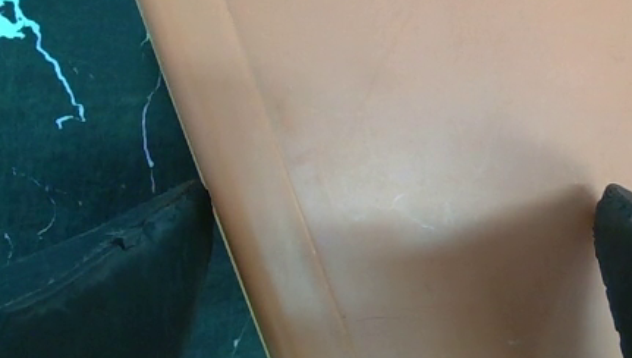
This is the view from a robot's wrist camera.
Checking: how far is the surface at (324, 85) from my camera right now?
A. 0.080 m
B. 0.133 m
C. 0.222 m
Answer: B. 0.133 m
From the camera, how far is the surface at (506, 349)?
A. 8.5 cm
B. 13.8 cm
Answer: B. 13.8 cm
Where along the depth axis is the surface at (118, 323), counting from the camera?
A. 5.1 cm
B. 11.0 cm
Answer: B. 11.0 cm
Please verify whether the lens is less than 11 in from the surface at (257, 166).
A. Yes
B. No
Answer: A. Yes
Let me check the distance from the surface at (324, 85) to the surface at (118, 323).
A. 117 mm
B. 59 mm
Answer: B. 59 mm
